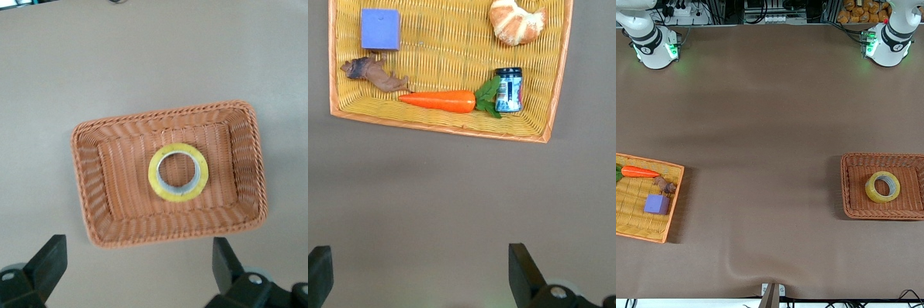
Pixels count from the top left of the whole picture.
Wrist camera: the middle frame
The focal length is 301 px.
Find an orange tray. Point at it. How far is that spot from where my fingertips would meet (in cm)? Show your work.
Where the fingertips would meet: at (421, 248), depth ≈ 16.4 cm
Orange tray: at (555, 68), depth ≈ 51.9 cm
Forward = object depth − fingertip depth = 51.9 − 16.4 = 35.5 cm
Right of the fingertips ≈ 20.9 cm
Down from the fingertips ≈ -18.2 cm
Straight-line distance = √(forward² + right² + down²) = √(35.5² + 20.9² + (-18.2)²) = 45.0 cm
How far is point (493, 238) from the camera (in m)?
0.64
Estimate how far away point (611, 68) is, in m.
0.57
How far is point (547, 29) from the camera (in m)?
0.53
